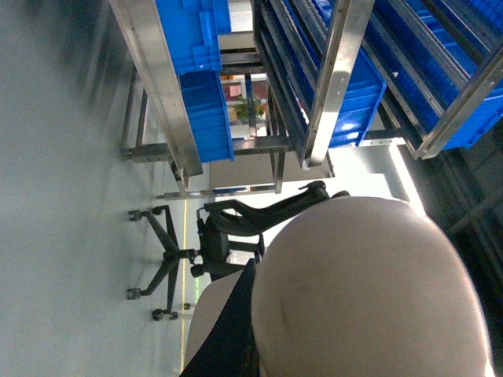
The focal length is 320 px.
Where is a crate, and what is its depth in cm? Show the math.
Pixel: (210, 131)
Opposite edges: (189, 121), (226, 112)
Apparent size = √((226 − 189)² + (121 − 112)²) = 38 px
Real size ≈ 15.1 cm
Depth = focal length × real size / apparent size = 320 × 15.1 / 38 = 127.2 cm
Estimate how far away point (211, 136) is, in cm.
136.1
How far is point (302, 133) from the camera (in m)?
1.45
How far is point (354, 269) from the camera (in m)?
0.07
